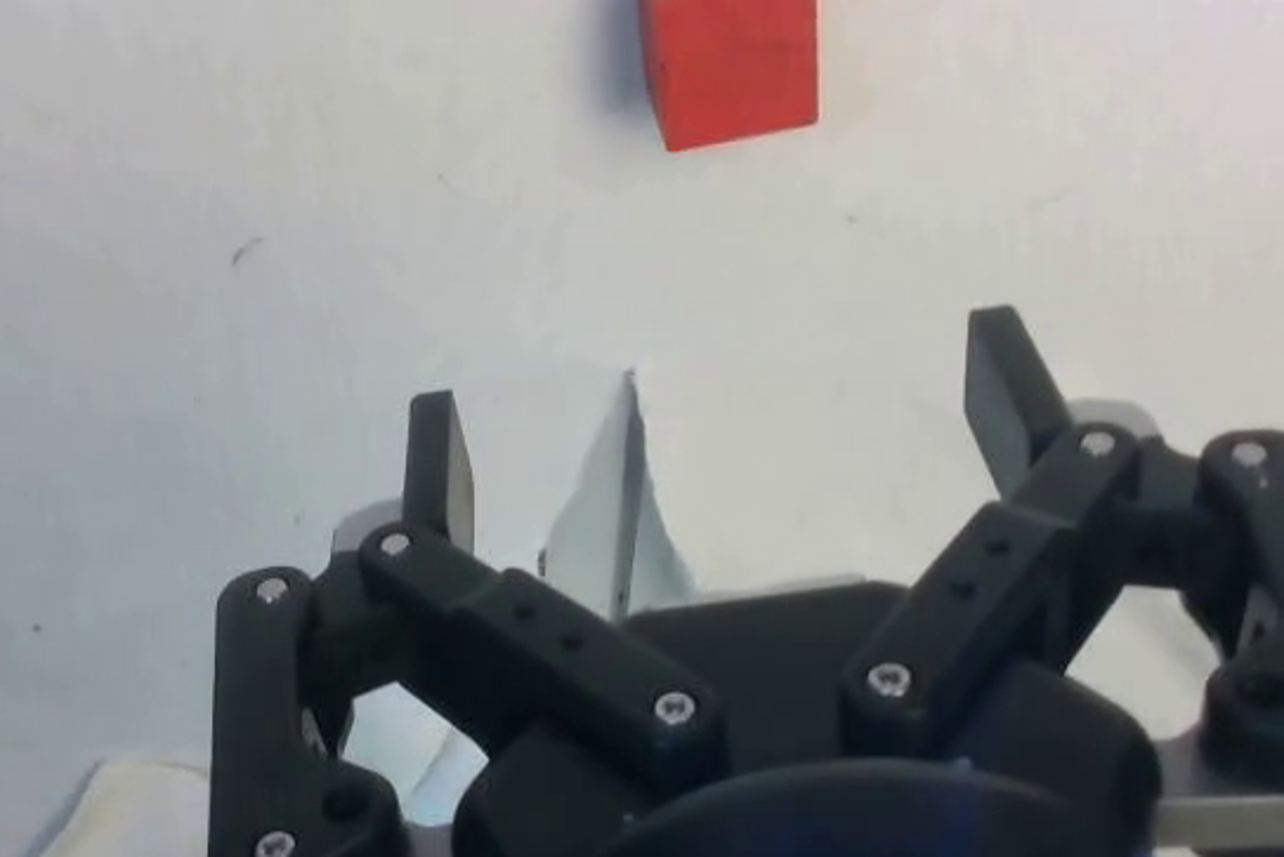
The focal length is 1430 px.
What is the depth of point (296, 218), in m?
0.522
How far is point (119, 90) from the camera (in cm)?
48.7
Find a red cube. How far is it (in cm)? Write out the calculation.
Position in the image: (728, 69)
Edges: (646, 76), (816, 71)
Apparent span = √((816 − 646)² + (76 − 71)²) = 170 px
Actual span ≈ 5.3 cm
Depth = focal length × actual span ÷ apparent span = 1430 × 5.3 ÷ 170 = 44.6 cm
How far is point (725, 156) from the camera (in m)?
0.520
